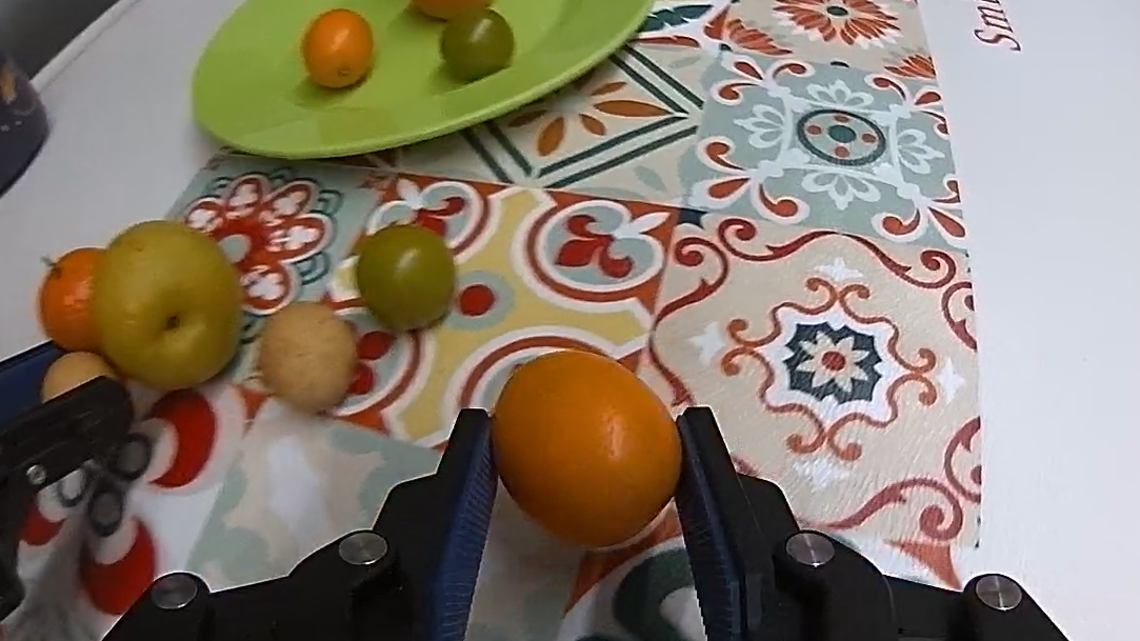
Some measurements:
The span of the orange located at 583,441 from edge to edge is 0.034 m.
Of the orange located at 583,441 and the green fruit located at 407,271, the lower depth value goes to the orange.
